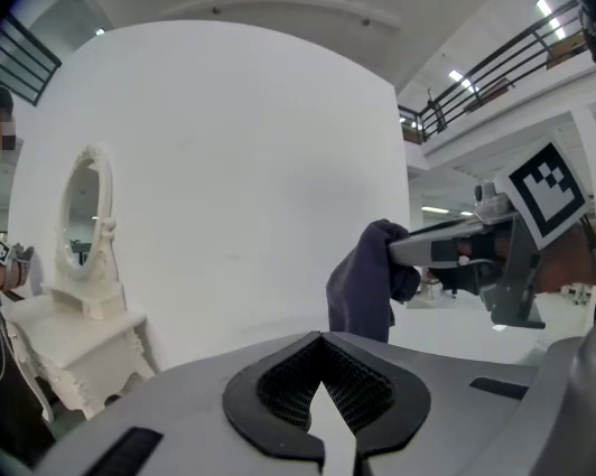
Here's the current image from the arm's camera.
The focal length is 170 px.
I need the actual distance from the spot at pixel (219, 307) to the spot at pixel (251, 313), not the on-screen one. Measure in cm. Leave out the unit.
13.7
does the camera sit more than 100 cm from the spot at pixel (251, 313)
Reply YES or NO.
NO
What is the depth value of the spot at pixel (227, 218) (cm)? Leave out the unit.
65.8
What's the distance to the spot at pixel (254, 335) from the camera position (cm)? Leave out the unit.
64.5
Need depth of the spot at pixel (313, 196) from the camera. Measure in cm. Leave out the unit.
68.7
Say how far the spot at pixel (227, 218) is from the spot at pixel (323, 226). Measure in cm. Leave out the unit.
38.2
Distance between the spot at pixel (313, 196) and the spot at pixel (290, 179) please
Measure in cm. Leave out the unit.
11.5
